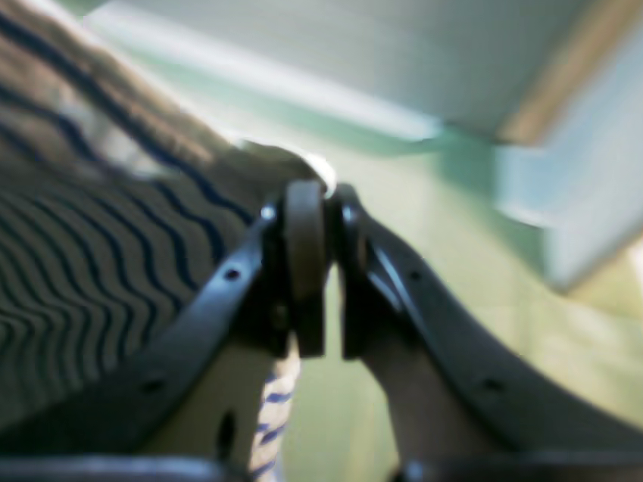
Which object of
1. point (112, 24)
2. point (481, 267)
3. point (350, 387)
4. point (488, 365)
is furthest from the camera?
point (112, 24)

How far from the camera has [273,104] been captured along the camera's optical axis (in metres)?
0.584

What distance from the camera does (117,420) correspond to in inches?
2.05

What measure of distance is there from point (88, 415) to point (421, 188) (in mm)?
519

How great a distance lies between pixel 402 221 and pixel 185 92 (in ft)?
1.105

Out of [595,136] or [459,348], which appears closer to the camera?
[459,348]

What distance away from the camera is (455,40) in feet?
1.787

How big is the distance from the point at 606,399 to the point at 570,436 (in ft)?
1.455

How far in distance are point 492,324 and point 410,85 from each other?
36.5 cm

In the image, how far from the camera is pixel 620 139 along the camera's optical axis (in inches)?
17.98

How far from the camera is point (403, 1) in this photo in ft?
1.726

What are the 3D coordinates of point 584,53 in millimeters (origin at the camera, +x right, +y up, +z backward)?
(349, 249, -542)

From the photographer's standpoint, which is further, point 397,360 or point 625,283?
point 625,283

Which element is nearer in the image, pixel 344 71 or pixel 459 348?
pixel 459 348

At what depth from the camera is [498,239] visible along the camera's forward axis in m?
0.505

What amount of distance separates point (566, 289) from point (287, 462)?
14.03 inches

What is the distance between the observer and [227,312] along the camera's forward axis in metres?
0.074

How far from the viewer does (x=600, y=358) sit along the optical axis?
42.1cm

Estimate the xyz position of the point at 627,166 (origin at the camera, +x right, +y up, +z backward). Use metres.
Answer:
(0.324, 0.079, -0.432)

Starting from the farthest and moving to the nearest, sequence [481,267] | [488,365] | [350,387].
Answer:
[481,267], [350,387], [488,365]

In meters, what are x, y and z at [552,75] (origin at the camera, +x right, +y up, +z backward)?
(0.311, 0.224, -0.553)

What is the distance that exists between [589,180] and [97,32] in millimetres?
686

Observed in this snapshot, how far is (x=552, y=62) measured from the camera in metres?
0.535
